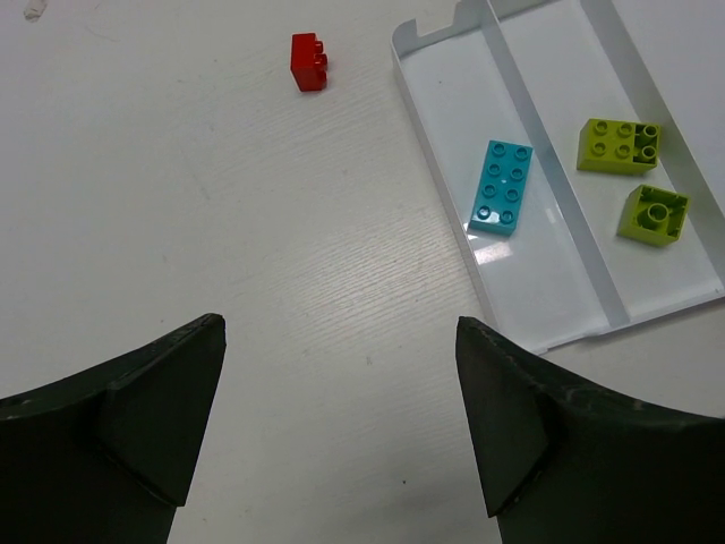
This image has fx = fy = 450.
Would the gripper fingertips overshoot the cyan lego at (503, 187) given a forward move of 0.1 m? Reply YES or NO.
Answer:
NO
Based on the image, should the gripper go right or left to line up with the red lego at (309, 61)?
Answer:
Left
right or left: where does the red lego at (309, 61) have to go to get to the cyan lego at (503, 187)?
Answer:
Right
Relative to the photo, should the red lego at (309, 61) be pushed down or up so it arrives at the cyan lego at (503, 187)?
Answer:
Down
